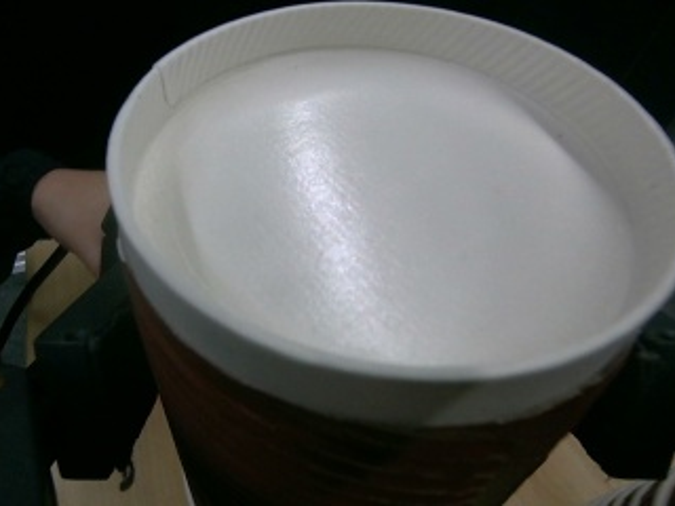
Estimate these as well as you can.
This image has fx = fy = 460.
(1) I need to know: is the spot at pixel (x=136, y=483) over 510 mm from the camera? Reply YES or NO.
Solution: NO
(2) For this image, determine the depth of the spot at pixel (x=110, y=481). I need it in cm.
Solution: Estimated at 37.1 cm.
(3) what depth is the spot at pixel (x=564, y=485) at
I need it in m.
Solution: Roughly 0.416 m.
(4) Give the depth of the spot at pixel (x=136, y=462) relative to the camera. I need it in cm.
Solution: Maybe 38.4 cm.
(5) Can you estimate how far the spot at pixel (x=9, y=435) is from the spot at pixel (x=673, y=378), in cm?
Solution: 9.0 cm or so.
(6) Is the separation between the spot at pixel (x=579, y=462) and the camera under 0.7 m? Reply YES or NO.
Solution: YES
